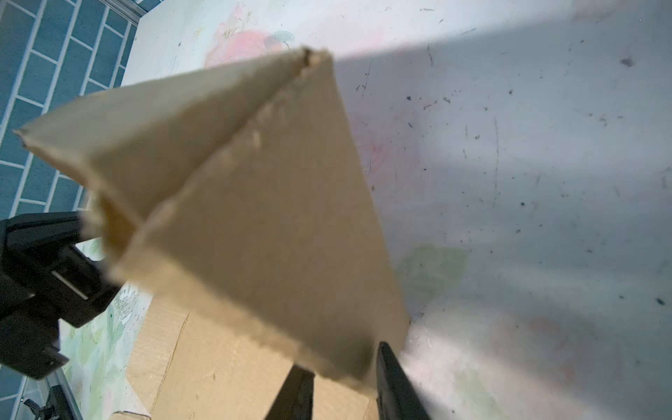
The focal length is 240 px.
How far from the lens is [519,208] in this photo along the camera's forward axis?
12.9 cm

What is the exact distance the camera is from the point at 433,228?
150 millimetres

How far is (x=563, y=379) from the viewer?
0.110 m

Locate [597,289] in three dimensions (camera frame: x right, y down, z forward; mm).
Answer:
(118, 30, 109)

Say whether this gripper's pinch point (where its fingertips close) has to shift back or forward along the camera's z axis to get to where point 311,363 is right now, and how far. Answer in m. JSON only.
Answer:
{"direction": "back", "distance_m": 0.022}

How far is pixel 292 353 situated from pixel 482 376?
11.4 centimetres

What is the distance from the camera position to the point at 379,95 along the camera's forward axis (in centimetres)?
18.6

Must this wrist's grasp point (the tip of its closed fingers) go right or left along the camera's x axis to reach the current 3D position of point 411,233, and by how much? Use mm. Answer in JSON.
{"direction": "right", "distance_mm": 47}

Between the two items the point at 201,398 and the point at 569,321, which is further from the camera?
the point at 201,398

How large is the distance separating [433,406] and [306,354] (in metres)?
0.110

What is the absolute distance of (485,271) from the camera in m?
0.132

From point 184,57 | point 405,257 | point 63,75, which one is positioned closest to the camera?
point 405,257

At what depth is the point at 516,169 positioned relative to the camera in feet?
0.436

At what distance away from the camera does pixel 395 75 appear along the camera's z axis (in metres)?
0.182

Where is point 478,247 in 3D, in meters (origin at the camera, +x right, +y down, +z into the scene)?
(0.078, 0.015, 0.136)

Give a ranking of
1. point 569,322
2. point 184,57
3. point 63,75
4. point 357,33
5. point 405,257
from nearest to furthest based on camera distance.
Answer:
point 569,322
point 405,257
point 357,33
point 184,57
point 63,75

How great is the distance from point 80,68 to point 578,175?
2.875 ft

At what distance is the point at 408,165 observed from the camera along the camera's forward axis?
0.540 ft

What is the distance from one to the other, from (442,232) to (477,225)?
20 mm

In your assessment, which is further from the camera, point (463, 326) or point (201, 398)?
point (201, 398)

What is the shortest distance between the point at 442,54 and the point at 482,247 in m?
0.127

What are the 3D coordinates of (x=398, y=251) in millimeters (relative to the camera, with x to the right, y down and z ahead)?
(38, 20, 158)

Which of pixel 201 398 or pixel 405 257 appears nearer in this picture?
pixel 405 257

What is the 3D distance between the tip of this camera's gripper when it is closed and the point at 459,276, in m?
0.084

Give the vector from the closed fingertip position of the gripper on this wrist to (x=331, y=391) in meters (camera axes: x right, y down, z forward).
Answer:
(-0.007, 0.061, 0.070)

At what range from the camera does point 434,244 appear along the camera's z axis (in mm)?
148

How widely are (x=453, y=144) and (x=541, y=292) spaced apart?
0.298ft
